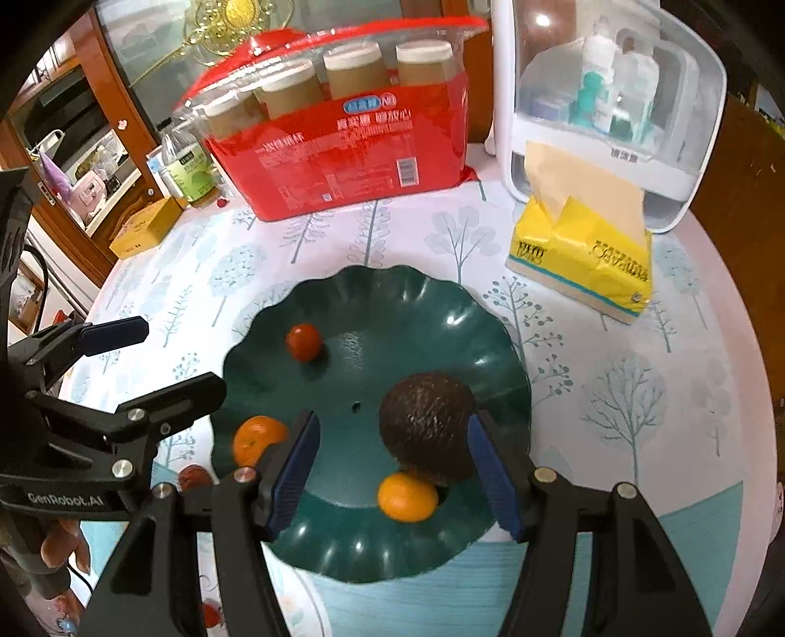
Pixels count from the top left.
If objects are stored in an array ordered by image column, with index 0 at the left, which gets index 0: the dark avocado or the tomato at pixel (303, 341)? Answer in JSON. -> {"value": "the tomato"}
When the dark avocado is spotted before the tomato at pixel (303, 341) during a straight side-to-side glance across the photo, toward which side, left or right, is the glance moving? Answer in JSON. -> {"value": "left"}
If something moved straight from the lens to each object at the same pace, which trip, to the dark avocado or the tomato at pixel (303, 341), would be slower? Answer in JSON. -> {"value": "the tomato"}
